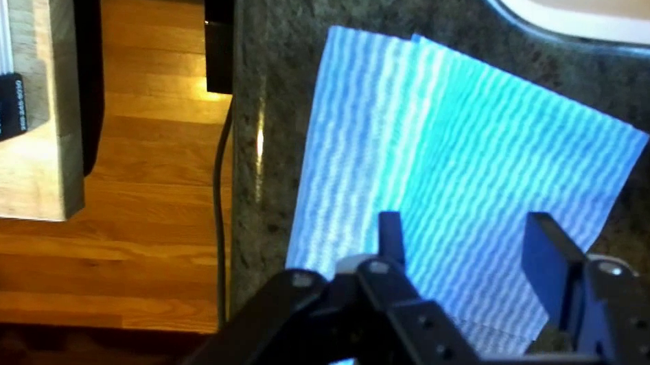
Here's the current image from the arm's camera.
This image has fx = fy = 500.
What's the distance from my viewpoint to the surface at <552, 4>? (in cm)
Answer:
Approximately 23 cm.
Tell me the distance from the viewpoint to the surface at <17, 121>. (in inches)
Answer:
I'd estimate 13 in.
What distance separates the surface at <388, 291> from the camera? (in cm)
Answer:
11 cm from the camera.
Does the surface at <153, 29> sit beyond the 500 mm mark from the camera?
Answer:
yes
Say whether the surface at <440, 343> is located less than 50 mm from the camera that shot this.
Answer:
no
